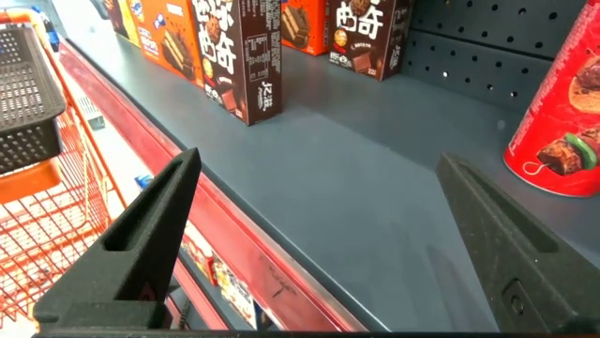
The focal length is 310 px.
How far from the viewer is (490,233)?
0.296ft

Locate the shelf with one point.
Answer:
(376, 188)

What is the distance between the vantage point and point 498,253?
8.7cm

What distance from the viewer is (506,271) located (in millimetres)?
83
